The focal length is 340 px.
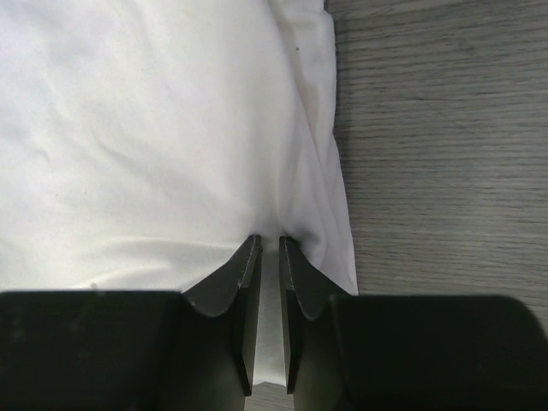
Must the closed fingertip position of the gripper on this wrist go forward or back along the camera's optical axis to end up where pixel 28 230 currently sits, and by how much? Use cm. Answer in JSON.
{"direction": "forward", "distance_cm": 1.9}

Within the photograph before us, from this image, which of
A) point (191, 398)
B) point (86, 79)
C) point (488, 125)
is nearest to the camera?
point (191, 398)

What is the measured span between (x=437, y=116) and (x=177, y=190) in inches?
4.19

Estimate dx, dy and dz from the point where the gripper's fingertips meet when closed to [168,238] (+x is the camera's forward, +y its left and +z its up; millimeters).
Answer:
(2, 46, 3)

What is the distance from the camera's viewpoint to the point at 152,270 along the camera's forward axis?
0.157 metres

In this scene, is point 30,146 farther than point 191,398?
Yes

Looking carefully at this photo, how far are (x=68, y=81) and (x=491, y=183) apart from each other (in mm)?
177

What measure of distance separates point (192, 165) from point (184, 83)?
32 millimetres

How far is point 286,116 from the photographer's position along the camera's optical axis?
0.402 ft

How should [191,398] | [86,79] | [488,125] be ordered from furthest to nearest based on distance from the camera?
[86,79] > [488,125] > [191,398]

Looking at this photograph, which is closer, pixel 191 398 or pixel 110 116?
pixel 191 398

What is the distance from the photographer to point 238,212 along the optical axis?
13.8cm

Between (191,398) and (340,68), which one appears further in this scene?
(340,68)

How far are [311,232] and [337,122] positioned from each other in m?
0.045

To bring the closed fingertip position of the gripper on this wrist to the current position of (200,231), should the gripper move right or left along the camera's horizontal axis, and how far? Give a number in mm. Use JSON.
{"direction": "left", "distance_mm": 30}

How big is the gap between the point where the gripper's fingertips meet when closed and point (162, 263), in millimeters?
51

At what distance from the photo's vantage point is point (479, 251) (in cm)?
13.3

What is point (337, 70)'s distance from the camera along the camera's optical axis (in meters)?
0.127

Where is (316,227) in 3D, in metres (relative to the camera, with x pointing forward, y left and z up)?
(0.132, -0.016, -0.009)

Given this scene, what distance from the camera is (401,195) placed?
13.5cm

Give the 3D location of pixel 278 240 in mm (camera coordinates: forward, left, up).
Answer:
(138, -1, -14)

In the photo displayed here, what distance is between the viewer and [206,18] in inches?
4.76

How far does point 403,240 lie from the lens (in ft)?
0.462

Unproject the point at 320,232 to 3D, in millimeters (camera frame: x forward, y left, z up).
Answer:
(132, -18, -11)

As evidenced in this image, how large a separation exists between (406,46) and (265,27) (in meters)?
0.050

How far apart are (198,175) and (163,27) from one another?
5.7 cm

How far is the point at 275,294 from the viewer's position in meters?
0.144
